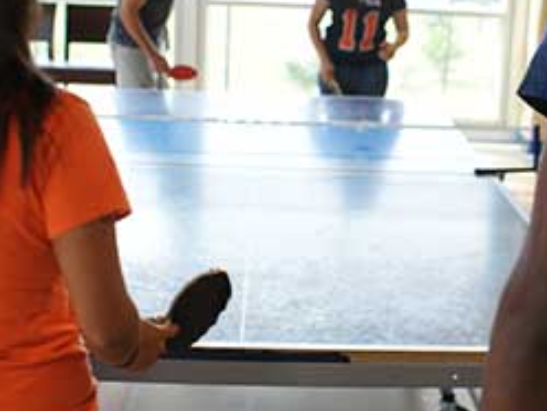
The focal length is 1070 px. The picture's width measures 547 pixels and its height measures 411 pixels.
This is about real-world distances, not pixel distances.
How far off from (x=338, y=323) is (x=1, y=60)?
82 centimetres

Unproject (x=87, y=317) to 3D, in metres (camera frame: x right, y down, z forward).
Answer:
(-0.21, 0.13, 1.26)

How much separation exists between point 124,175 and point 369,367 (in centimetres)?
126

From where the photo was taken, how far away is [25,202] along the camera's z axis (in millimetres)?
1179

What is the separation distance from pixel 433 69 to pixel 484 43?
42cm

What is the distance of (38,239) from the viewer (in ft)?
3.99

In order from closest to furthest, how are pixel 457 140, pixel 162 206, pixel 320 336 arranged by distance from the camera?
pixel 320 336 → pixel 162 206 → pixel 457 140

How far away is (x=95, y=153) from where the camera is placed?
3.89 ft

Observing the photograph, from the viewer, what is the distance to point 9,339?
1.27 metres

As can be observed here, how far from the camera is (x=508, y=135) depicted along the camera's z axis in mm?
7672

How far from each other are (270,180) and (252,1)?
16.8 ft

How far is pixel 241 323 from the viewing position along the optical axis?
1789 mm

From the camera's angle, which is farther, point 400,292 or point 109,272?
point 400,292

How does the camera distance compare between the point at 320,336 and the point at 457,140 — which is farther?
the point at 457,140

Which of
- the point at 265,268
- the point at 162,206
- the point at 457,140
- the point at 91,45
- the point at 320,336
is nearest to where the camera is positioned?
the point at 320,336

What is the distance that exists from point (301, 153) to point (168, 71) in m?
1.60

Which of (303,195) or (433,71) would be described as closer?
(303,195)

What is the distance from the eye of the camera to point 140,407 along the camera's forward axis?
3198mm

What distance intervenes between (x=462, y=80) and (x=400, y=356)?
6425 mm

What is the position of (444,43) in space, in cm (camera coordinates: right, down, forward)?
(126, -120, 781)

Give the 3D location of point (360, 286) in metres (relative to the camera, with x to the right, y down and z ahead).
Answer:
(0.16, 0.15, 2.01)

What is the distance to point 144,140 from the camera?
10.8 ft

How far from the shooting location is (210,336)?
172 centimetres
